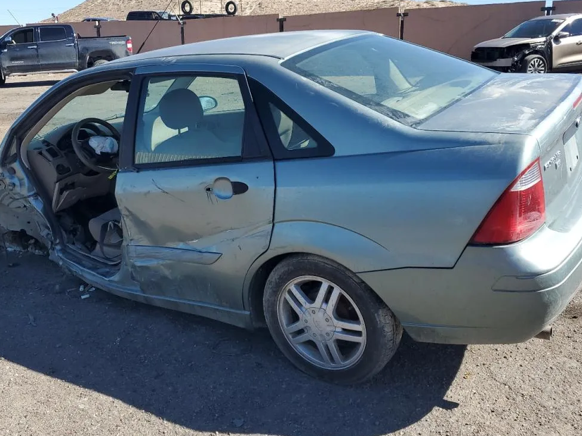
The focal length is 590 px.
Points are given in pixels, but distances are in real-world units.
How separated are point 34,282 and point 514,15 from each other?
20834 millimetres

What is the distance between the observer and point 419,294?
2615 millimetres

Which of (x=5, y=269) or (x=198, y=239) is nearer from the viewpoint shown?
(x=198, y=239)

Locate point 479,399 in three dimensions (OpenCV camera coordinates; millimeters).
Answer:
(903, 873, 2884)

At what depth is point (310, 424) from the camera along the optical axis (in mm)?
2796

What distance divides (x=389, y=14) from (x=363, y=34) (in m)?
20.5

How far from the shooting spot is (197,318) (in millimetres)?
3838

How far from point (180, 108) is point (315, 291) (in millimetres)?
1333

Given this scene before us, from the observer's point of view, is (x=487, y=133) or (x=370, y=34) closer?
(x=487, y=133)

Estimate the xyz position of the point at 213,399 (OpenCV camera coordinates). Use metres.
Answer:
(-0.40, 0.93, 3.03)

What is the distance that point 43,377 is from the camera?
3.31 meters

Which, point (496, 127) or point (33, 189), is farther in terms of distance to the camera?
point (33, 189)

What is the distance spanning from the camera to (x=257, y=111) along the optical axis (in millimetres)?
3024

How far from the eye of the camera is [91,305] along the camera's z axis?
4.10m

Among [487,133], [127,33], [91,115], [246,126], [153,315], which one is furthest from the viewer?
[127,33]

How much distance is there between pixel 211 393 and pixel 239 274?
24.9 inches

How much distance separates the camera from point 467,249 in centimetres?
247

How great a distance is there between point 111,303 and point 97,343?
1.70ft

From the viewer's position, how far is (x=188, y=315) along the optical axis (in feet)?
12.7

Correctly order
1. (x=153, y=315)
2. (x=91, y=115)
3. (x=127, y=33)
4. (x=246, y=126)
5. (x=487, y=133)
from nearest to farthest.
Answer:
(x=487, y=133)
(x=246, y=126)
(x=153, y=315)
(x=91, y=115)
(x=127, y=33)

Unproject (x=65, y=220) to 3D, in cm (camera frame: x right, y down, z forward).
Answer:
(-173, 2, 451)

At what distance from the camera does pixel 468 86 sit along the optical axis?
349 centimetres

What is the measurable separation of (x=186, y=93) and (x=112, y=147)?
51.3 inches
